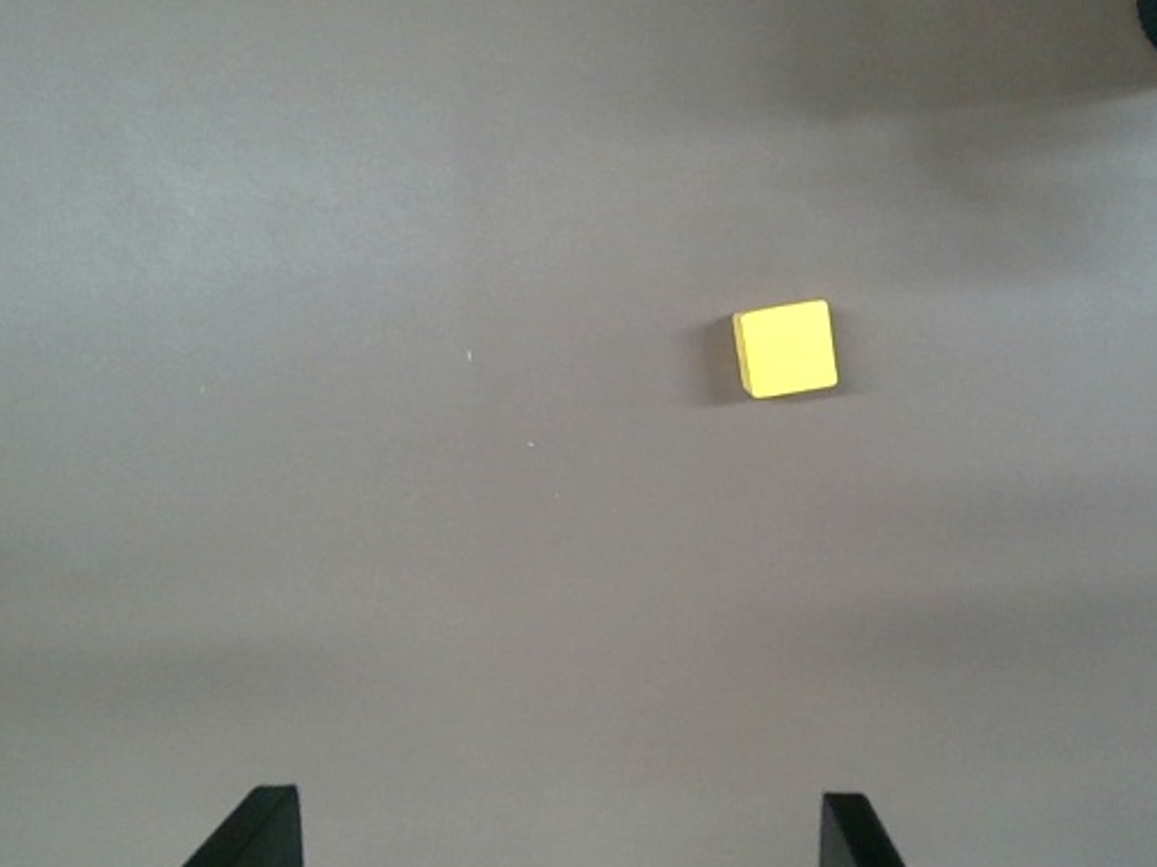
Give your best guess for how wide the yellow block is. Use millimeters. Reply in plain English.
I'd say 53 mm.
